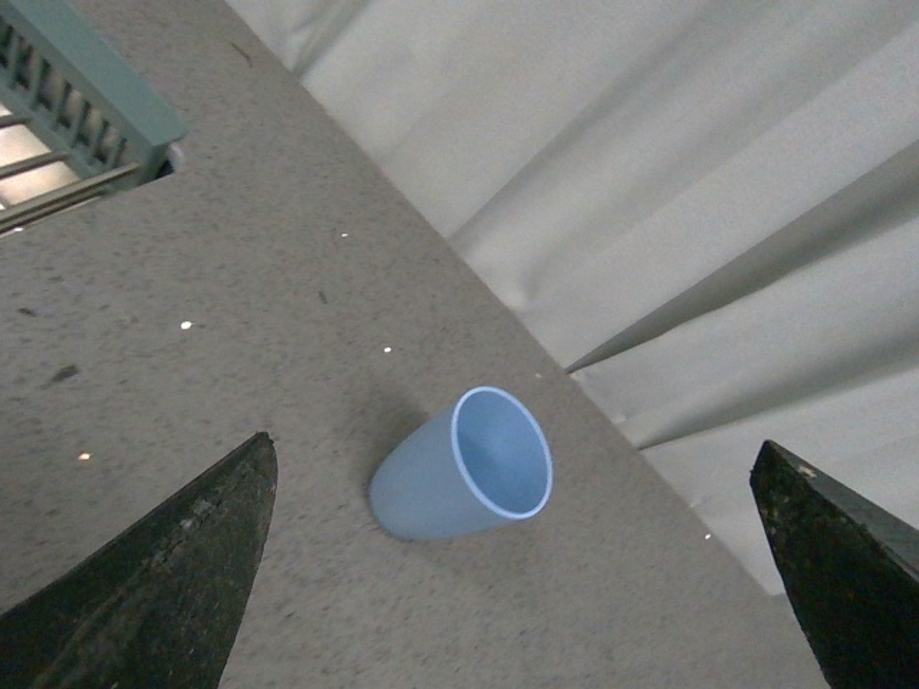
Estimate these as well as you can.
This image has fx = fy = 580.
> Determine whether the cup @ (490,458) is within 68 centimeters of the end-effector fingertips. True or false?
True.
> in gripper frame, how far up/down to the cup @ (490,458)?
18.2 centimeters down.
